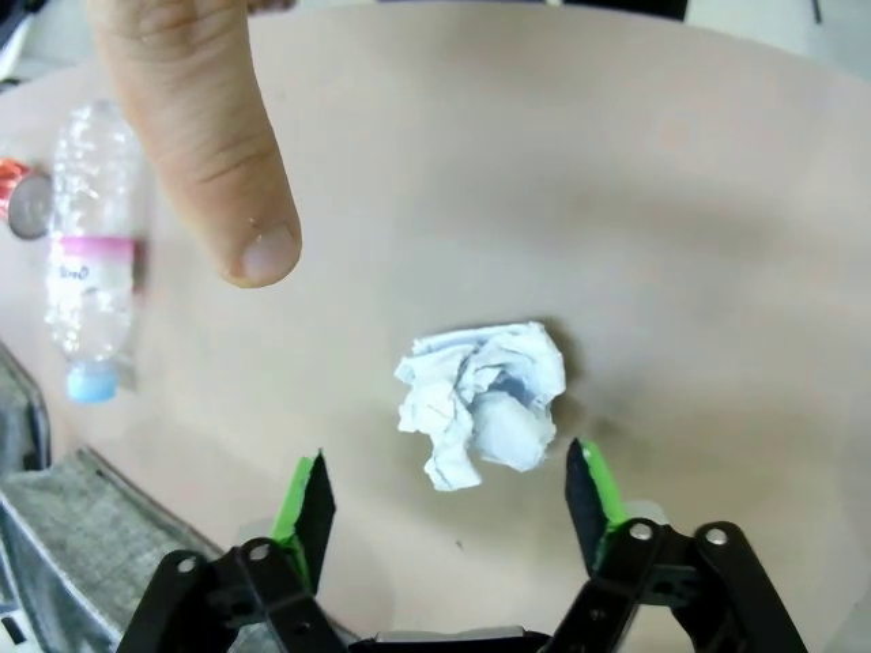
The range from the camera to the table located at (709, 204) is 137mm.
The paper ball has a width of 54mm.
